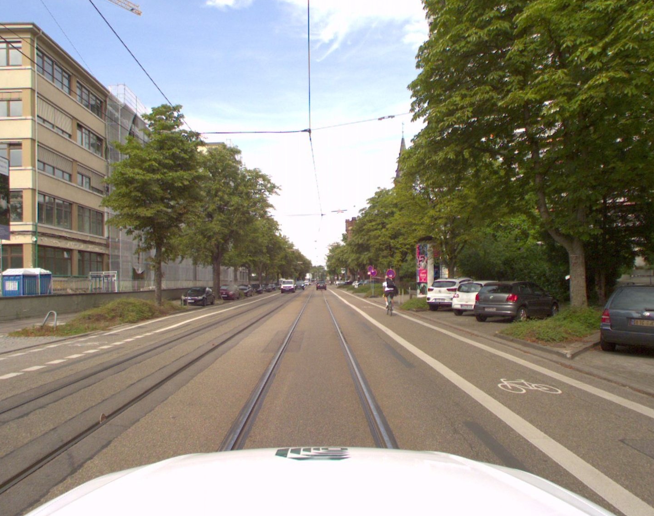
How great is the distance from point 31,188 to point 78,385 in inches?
1317

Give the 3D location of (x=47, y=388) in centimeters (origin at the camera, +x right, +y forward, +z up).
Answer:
(-416, 630, -191)

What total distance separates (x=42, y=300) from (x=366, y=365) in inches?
726

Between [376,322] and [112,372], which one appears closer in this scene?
[112,372]

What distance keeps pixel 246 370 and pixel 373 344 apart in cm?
398

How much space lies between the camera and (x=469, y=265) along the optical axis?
1331 inches

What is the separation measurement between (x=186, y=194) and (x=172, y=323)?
31.9 ft

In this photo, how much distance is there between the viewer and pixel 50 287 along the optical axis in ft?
68.1

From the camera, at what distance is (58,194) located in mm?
36546

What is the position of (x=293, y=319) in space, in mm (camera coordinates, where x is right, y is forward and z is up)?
(-1370, 17605, -2457)

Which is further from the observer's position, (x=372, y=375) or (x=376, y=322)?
(x=376, y=322)

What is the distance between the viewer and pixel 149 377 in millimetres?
6965

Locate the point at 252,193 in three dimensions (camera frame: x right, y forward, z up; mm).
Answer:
(-6317, 36998, 5289)

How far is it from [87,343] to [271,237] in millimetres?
54176

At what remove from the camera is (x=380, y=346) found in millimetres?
10162

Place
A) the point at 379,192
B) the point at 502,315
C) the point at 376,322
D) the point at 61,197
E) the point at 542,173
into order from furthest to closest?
1. the point at 379,192
2. the point at 61,197
3. the point at 376,322
4. the point at 502,315
5. the point at 542,173

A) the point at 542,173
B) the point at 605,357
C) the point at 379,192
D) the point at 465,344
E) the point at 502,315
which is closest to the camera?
the point at 605,357

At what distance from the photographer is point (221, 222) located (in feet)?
117

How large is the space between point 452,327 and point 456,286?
673cm

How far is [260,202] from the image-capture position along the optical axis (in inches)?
1397

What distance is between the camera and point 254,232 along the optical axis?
48.4m

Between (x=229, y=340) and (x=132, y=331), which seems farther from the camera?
(x=132, y=331)

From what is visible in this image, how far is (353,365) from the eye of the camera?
8.00 meters
